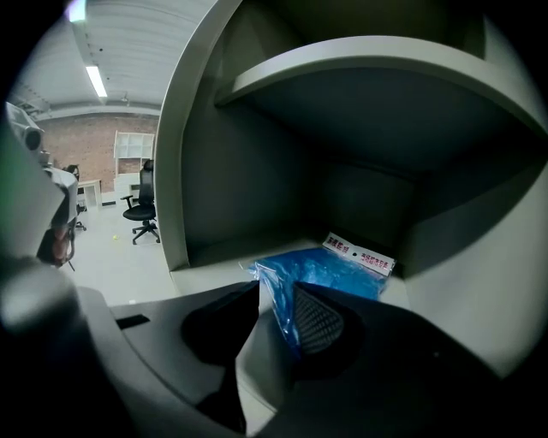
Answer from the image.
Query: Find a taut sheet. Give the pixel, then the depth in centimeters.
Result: I can't tell, because I don't see any taut sheet.
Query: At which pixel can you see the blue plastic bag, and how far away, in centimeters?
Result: 330,275, 14.8 cm
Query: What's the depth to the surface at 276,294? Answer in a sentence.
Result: It's about 11.9 cm away.
